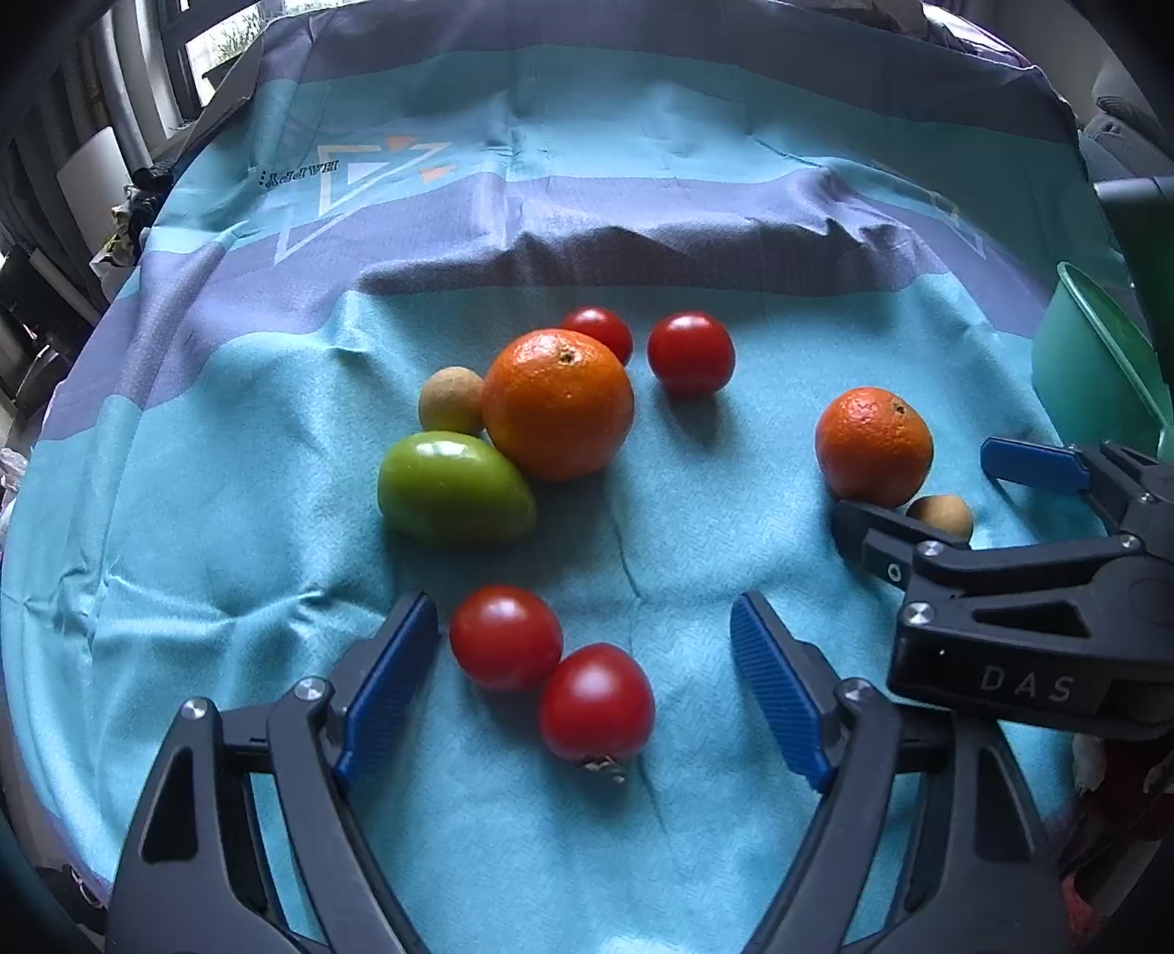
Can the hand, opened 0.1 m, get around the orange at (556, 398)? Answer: yes
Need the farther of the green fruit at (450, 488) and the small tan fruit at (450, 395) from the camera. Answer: the small tan fruit
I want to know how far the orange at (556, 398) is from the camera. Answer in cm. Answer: 11.6 cm
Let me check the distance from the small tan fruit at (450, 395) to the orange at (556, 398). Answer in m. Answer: 0.040 m
